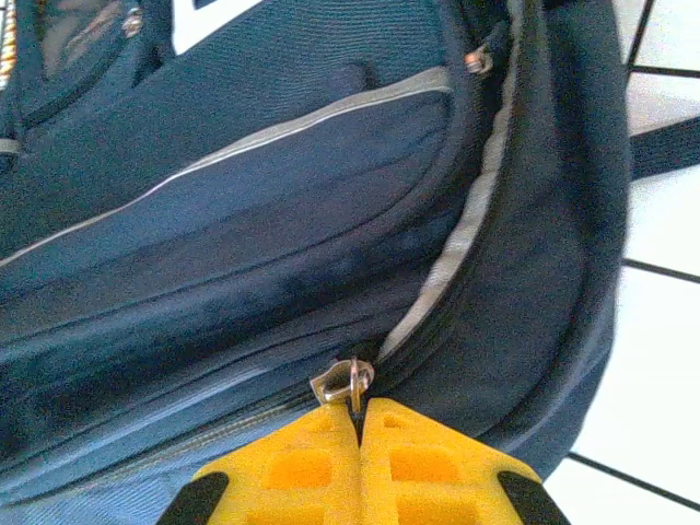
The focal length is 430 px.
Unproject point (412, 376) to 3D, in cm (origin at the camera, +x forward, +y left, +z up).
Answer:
(10.7, -1.6, -2.7)

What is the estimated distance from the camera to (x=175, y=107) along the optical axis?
0.183 metres

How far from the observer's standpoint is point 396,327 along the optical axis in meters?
0.106

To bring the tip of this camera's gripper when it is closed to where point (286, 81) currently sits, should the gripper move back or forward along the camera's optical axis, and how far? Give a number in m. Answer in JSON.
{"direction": "forward", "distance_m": 0.068}

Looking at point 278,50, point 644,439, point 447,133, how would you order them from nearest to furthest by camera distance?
point 447,133, point 278,50, point 644,439

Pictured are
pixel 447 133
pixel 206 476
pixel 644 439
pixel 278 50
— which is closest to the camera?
pixel 206 476

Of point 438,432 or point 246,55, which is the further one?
point 246,55

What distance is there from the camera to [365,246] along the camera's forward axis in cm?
12.2

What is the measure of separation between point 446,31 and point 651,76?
15.3 cm

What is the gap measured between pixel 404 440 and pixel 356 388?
20 mm

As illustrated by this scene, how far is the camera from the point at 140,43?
0.232 m

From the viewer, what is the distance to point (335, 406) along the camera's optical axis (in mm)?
87

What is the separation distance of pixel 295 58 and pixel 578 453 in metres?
0.222

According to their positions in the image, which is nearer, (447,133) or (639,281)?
(447,133)

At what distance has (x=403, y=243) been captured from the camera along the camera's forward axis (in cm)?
12.2

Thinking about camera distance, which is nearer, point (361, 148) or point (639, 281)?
point (361, 148)

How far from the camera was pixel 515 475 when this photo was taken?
0.061m

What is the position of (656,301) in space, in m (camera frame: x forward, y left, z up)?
(0.208, -0.149, -0.017)

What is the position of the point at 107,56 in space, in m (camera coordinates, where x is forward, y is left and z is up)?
(0.247, 0.140, 0.122)

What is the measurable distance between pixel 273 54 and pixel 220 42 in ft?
0.096

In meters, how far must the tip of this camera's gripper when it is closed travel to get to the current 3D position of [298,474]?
0.023

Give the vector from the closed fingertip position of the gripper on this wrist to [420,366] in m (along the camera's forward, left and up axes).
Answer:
(0.015, -0.016, 0.009)

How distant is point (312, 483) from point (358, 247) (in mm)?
65

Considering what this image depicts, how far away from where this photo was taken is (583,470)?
21.0cm

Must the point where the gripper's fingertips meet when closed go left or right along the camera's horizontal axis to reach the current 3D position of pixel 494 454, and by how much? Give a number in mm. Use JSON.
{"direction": "right", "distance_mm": 21}

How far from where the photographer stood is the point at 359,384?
0.301ft
